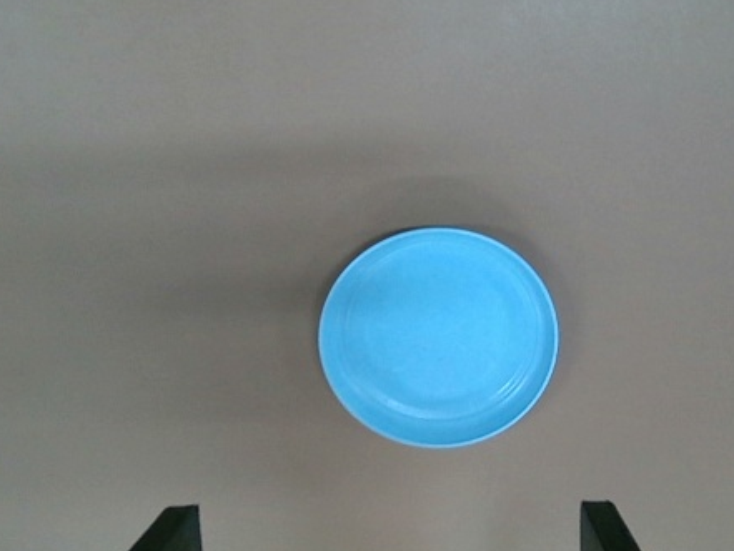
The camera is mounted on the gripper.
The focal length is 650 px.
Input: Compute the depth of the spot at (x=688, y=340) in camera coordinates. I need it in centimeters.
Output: 53.3 centimeters.
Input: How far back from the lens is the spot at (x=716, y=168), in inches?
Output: 19.2 inches.
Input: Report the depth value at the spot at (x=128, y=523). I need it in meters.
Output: 0.648 meters.
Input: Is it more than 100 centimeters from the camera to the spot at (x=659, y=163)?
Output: No.
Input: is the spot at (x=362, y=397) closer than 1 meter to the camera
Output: Yes.
